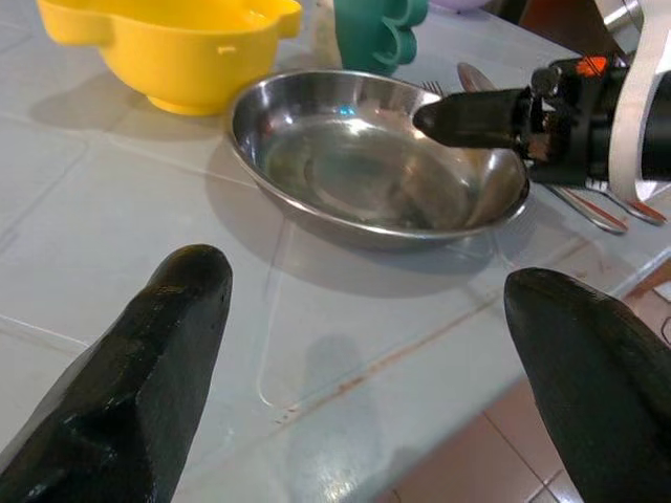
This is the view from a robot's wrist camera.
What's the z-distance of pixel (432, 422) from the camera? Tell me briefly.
0.157 m, roughly.
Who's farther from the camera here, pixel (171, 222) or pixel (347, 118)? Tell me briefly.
pixel (347, 118)
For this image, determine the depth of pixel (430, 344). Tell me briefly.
Estimated at 0.181 m.
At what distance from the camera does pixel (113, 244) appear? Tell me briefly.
I'd estimate 0.187 m.
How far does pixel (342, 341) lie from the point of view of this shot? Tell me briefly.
Its depth is about 0.174 m.
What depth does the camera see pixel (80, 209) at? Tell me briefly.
Approximately 0.198 m.
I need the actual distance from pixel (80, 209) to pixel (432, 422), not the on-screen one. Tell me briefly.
roughly 0.181 m
